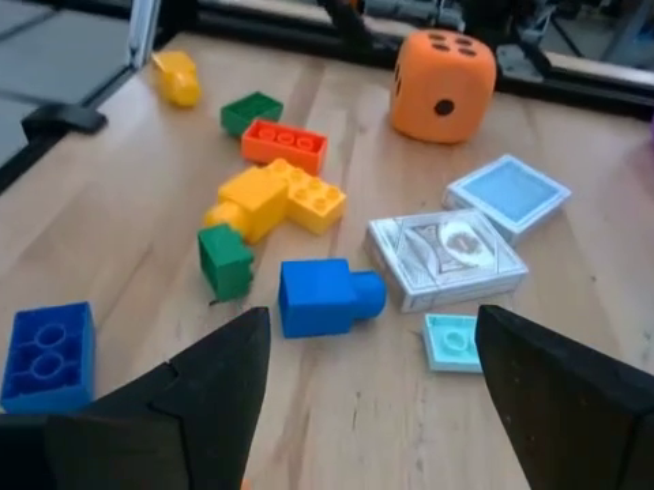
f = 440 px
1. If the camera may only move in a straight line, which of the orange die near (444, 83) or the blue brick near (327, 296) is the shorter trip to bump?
The blue brick
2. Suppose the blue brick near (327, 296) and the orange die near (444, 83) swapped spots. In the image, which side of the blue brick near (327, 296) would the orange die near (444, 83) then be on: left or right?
Left
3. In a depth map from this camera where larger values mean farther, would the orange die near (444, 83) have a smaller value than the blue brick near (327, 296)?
No
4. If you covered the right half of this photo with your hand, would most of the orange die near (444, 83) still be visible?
No
